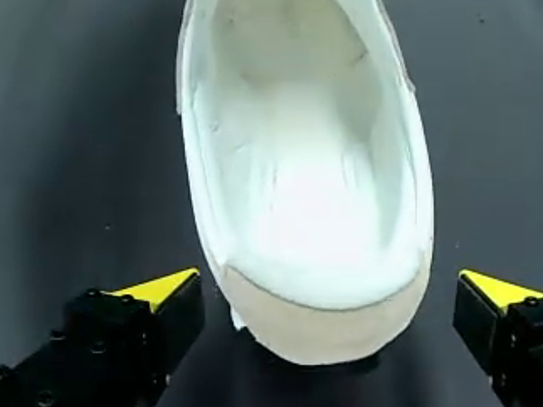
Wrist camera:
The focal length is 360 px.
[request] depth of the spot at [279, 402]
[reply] 6.7 in
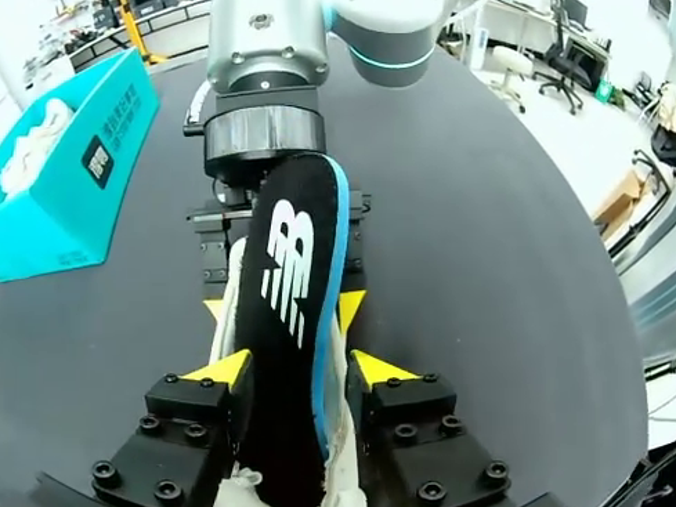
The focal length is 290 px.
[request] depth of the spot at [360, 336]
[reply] 9.5 in
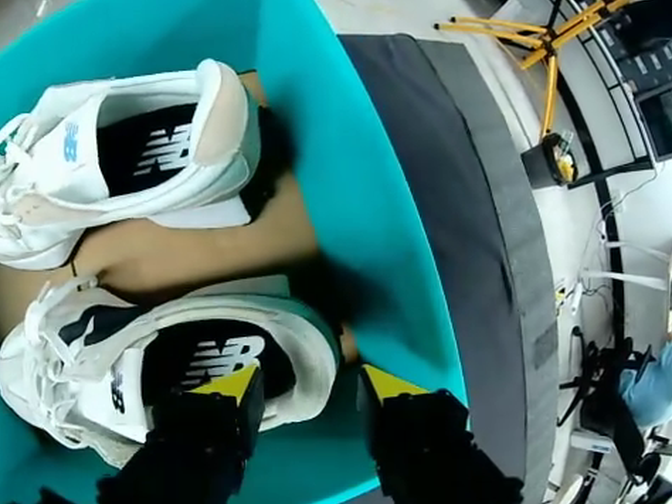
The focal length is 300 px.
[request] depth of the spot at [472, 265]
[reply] 11.4 in
